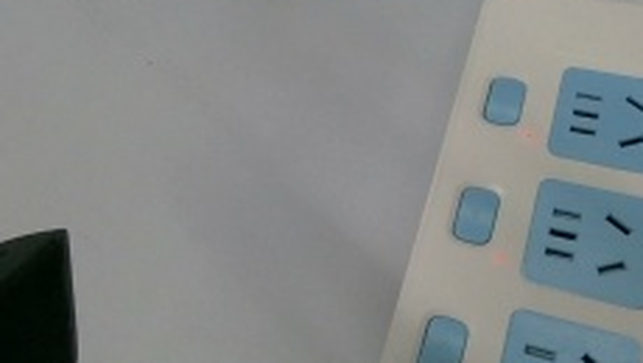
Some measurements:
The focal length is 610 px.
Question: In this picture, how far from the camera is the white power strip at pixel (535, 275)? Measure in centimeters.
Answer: 17.3 cm or so.

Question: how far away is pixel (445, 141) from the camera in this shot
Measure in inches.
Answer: It's 7.7 in away.

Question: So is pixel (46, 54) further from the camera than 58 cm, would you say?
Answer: nope

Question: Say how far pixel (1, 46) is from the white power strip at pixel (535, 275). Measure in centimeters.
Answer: It comes to 25.5 cm.

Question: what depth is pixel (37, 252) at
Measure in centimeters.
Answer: Its depth is about 8.0 cm.

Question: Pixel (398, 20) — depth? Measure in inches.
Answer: Looks like 10.0 in.

